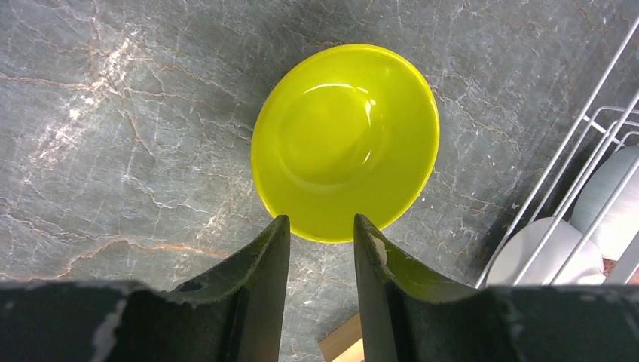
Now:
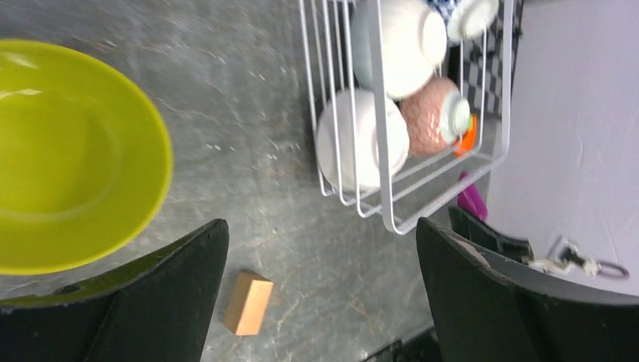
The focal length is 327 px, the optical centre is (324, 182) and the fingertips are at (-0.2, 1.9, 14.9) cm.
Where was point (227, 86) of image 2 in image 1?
[465, 156]
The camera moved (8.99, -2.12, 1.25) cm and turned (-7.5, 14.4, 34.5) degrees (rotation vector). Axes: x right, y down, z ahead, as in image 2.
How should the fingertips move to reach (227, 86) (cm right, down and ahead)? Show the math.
In image 1: (465, 156)
Lens distortion: small
Without the rotation = (465, 156) rotated by (7.5, -14.4, -34.5) degrees = (333, 67)
Shift in x = 333 − 227 = 106 px
Pixels from centre = 333 − 324 = 9 px
Depth = (focal length × move right − pixels from centre × move ahead) / shift = (327 × 8.99 − 9 × 1.25) / 106 = (2939.73 − 11.25) / 106 = 2928.48 / 106 = 27.6 cm
Right of the camera = (x − centre x) × depth / focal length = (227 − 324) × 27.6 / 327 = -8.2 cm
Down from the camera = (y − centre y) × depth / focal length = (86 − 182) × 27.6 / 327 = -8.1 cm
Offset = (right, down, depth) − fingertips = (-8.2, -8.1, 27.6) − (-0.2, 1.9, 14.9) = (-8.0, -10.0, 12.7) cm
Is that point where the fingertips would close? no
